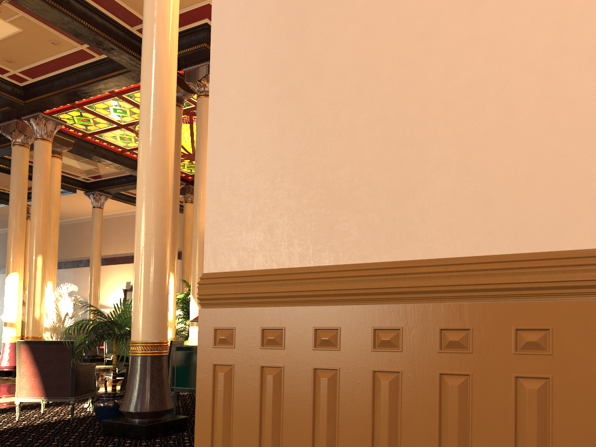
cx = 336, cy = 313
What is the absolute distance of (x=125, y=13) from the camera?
823cm

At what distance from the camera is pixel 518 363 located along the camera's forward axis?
2.09 meters

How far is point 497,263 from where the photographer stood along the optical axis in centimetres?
215

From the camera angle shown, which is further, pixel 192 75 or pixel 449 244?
pixel 192 75

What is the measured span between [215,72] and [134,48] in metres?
7.47

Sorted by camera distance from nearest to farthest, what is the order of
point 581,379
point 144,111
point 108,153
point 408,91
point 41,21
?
point 581,379, point 408,91, point 144,111, point 41,21, point 108,153

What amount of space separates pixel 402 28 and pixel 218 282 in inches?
61.8

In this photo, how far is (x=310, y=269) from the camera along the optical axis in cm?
256

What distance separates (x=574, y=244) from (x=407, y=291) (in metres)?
0.71

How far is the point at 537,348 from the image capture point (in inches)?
81.3

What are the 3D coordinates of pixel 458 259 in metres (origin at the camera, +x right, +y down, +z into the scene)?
(0.53, -0.24, 2.23)

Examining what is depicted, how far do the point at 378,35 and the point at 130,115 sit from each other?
11.4m

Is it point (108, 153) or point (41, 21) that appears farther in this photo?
point (108, 153)

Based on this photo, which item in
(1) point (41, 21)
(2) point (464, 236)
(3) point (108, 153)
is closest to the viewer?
(2) point (464, 236)

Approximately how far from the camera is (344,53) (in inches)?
100

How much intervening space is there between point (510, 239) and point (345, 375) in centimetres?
96

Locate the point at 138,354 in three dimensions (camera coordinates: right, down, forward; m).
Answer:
(-1.93, 0.40, 4.93)

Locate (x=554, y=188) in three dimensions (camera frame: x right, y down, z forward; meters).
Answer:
(0.88, -0.51, 2.08)

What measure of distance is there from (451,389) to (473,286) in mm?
457

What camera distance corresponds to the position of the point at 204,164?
921 centimetres

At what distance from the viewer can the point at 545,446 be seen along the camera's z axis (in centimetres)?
204

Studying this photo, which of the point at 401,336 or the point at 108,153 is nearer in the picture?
the point at 401,336

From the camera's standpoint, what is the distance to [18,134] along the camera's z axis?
11.7m
